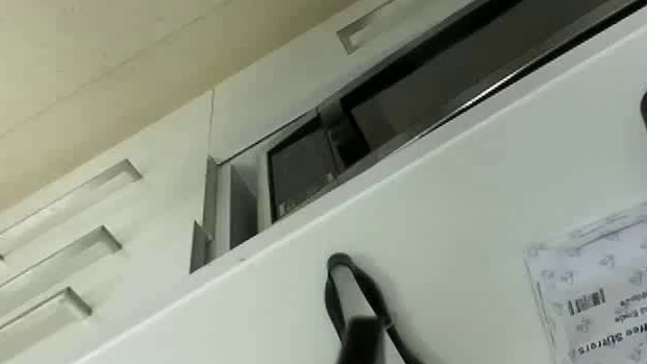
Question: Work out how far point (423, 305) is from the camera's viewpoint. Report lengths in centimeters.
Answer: I'd estimate 66.8 centimeters.

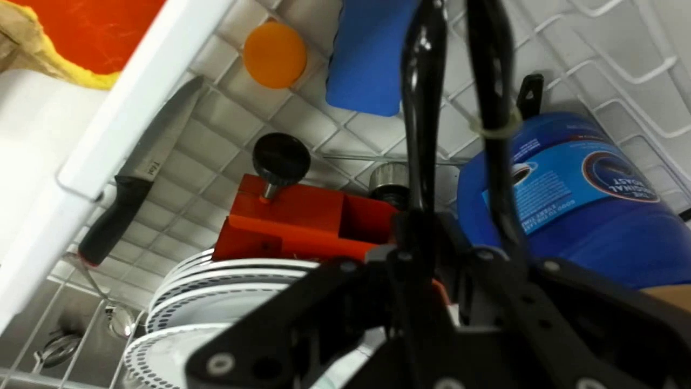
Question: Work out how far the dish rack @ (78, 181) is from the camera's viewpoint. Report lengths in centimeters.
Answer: I'd estimate 16.7 centimeters.

